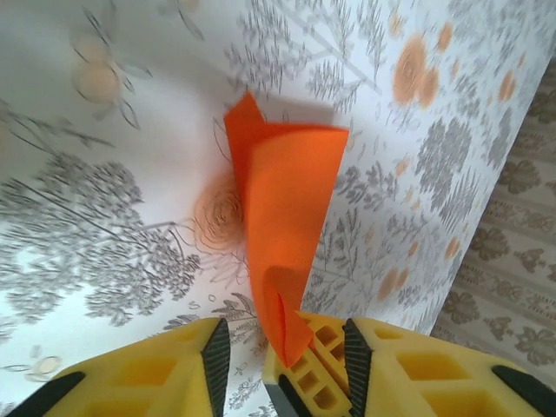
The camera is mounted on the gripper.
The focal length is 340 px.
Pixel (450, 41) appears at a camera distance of 271 mm.
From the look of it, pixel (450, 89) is 306 mm from the camera.
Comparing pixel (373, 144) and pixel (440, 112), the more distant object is pixel (440, 112).
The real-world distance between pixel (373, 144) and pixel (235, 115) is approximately 128 mm.
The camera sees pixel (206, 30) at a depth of 122 mm.
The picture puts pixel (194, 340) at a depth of 76 mm.
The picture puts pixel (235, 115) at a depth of 143 mm.
